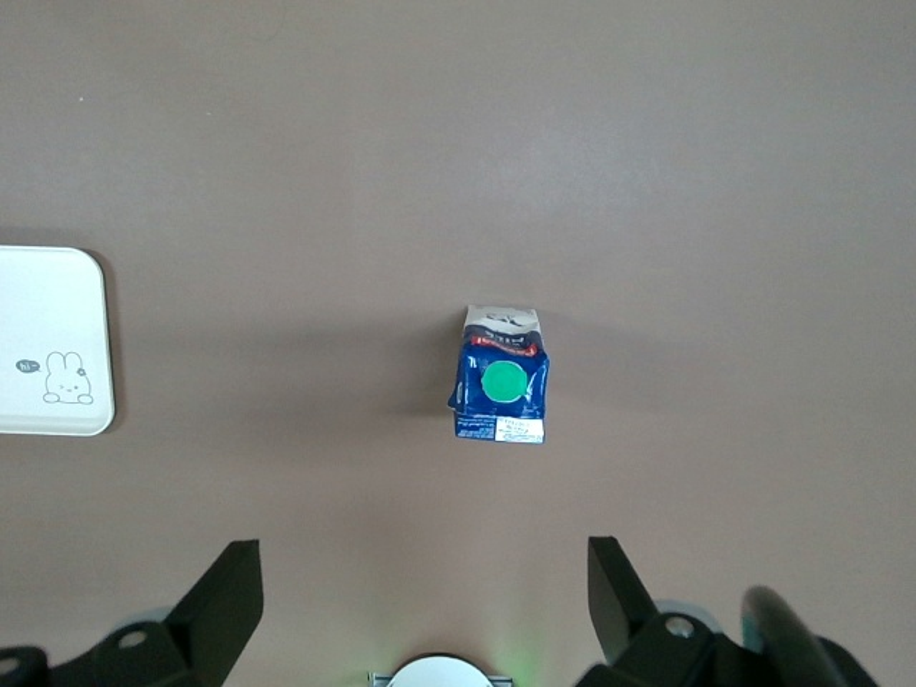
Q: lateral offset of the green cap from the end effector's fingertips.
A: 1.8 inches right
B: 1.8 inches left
A
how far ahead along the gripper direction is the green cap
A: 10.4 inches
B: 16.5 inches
A
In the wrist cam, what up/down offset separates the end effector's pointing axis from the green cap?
0.1 inches up
